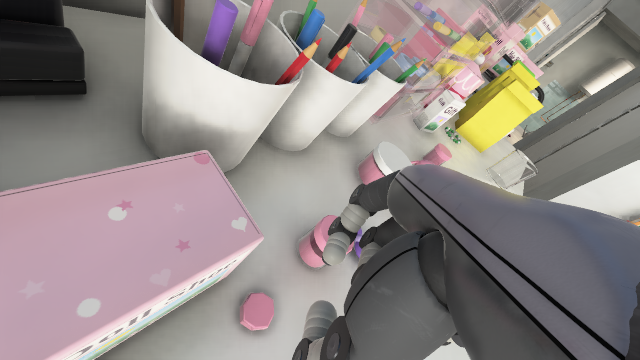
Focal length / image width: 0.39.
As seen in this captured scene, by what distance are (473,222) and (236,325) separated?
0.612ft

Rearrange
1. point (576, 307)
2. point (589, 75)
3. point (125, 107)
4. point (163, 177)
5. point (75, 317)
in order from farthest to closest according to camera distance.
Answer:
1. point (589, 75)
2. point (125, 107)
3. point (163, 177)
4. point (75, 317)
5. point (576, 307)

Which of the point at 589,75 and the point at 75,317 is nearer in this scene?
the point at 75,317

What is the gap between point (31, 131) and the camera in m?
0.188

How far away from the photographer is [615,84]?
3.838 meters

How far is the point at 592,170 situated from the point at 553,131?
276.1 cm

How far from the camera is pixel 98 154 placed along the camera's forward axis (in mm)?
204

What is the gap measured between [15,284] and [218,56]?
0.150 meters

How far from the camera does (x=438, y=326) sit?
0.068 metres

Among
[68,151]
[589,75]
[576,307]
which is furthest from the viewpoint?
[589,75]

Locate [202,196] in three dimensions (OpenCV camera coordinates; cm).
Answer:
(-6.7, 0.9, 15.0)

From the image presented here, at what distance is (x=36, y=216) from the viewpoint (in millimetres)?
106

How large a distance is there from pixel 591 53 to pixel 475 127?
803.9cm

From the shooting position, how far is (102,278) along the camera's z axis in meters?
0.106

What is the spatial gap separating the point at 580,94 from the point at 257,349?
884.1 centimetres

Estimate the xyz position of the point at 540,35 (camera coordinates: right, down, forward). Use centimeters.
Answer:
(95.9, -62.9, 114.5)

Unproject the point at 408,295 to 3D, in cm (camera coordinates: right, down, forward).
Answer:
(2.3, 3.0, 6.9)

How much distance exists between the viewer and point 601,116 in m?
3.165

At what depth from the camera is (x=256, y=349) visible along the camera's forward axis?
18.9 centimetres

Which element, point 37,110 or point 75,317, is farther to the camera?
point 37,110

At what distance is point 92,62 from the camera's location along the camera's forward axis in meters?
0.246

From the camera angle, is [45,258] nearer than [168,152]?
Yes

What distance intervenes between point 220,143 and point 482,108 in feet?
2.625
